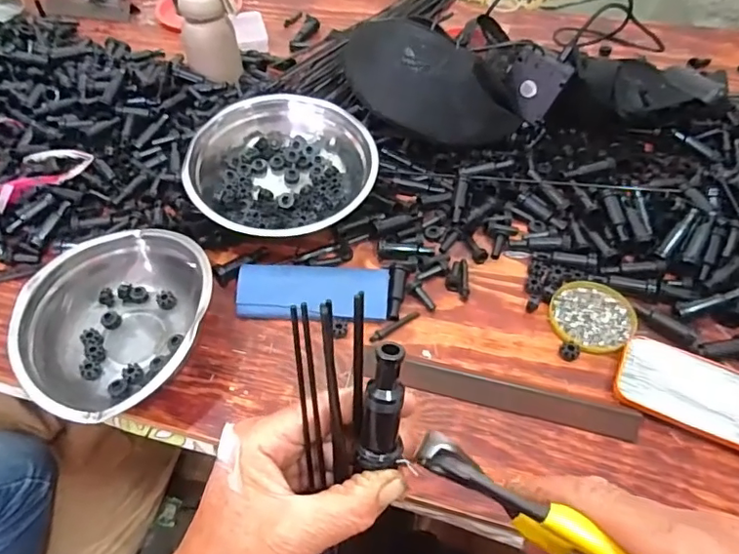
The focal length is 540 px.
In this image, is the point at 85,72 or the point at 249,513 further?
the point at 85,72

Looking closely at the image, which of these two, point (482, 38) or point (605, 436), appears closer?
point (605, 436)

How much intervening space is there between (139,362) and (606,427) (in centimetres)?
45.8

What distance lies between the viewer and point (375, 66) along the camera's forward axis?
686 mm

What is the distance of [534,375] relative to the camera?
54.7cm

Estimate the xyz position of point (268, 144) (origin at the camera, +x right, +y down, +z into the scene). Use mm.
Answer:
(-133, -175, 711)

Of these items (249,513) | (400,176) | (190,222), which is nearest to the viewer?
(249,513)

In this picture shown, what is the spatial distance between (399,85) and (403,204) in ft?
0.498

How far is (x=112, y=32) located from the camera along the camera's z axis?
39.57 inches

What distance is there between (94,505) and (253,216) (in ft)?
2.534

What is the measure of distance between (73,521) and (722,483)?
3.504 feet

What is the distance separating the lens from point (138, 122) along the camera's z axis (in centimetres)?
75.7

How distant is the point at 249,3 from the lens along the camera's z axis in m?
1.054

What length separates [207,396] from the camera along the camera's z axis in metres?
0.536

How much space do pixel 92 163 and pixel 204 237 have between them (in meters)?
0.214

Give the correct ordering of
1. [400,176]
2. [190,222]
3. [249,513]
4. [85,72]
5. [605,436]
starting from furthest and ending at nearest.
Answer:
1. [85,72]
2. [400,176]
3. [190,222]
4. [605,436]
5. [249,513]

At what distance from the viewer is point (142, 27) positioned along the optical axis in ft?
3.345

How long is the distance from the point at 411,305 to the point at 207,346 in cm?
22.4

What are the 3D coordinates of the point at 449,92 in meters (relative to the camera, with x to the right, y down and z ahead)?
(0.100, -0.232, 0.689)

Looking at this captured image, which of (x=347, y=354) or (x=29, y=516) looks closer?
(x=347, y=354)

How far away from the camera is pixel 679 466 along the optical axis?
19.64 inches

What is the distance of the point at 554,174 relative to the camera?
2.390 ft

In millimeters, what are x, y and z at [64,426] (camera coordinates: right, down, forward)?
(-491, 242, 851)
